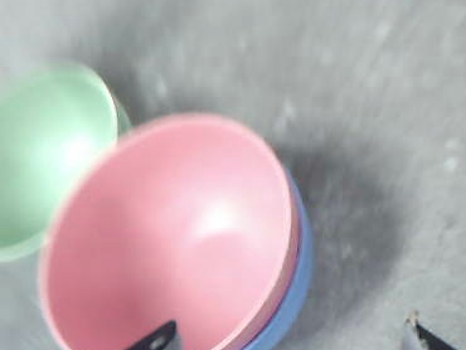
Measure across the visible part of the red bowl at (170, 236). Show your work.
True size: about 15.6 cm
Edges: (52, 226), (312, 268)
Size in the image = sqrt((312 - 52)^2 + (268 - 226)^2) = 263 px
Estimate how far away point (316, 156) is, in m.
0.395
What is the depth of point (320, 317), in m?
0.351
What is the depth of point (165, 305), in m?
0.374
